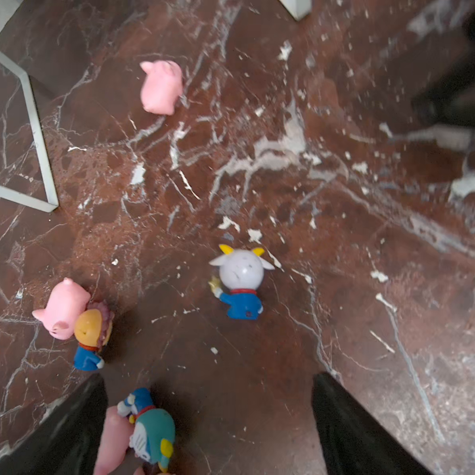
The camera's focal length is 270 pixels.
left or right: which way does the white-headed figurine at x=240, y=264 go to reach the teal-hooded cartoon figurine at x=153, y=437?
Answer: Left
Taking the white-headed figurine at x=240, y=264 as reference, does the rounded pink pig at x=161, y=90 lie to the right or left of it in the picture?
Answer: Left
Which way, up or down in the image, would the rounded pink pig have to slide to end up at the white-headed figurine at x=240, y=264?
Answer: Down
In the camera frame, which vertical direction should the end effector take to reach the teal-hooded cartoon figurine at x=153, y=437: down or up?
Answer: Down
